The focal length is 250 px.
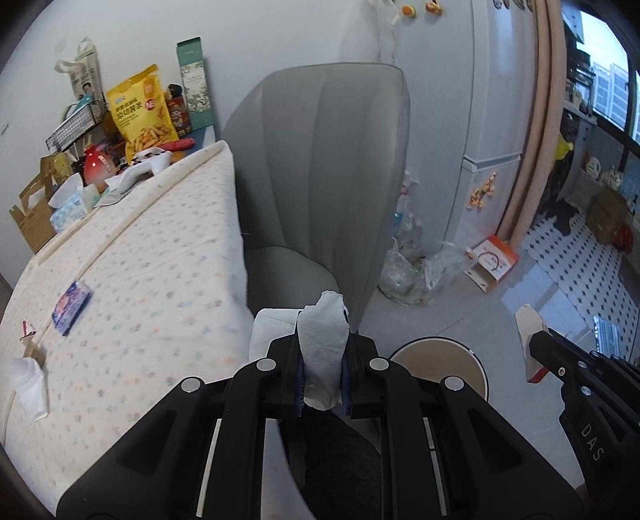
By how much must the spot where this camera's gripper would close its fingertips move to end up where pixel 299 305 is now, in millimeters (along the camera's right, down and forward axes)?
(-46, 74, 404)

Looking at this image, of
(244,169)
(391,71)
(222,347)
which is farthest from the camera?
(244,169)

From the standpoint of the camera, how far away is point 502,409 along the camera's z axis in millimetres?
594

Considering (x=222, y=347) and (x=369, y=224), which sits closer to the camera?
(x=222, y=347)

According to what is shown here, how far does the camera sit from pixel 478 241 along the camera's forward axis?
3.376 ft

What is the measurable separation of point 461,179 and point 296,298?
70.4cm

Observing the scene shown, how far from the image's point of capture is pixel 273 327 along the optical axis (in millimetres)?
103

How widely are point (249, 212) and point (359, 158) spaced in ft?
1.18

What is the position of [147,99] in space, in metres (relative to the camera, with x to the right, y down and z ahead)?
(-0.505, -0.461, 0.478)

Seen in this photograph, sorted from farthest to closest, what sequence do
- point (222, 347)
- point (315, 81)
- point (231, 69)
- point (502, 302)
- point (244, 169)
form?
point (502, 302) → point (231, 69) → point (244, 169) → point (315, 81) → point (222, 347)

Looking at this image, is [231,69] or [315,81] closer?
[315,81]

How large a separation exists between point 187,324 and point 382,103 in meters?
0.38

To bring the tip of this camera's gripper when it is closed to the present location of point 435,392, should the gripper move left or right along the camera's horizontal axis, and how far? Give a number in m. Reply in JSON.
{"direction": "right", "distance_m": 0.040}

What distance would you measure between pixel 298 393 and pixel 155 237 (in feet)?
0.98

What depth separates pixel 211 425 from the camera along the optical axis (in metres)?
0.06

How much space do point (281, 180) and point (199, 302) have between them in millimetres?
428

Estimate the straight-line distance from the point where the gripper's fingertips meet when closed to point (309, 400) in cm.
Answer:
4.6

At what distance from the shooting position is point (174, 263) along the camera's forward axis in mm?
231

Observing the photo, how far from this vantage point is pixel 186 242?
255 millimetres

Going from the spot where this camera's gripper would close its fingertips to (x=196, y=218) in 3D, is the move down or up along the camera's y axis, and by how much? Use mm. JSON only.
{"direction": "up", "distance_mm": 83}

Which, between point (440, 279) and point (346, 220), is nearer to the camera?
point (346, 220)

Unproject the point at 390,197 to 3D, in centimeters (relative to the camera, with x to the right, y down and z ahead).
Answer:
(9.8, -8.2, 32.4)

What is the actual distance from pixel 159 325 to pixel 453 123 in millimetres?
930

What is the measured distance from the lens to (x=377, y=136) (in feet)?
1.05

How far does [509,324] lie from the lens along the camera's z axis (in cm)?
83.3

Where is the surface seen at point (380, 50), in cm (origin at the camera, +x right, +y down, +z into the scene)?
(25.7, -87.4, 75.1)

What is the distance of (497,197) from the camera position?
2.839 ft
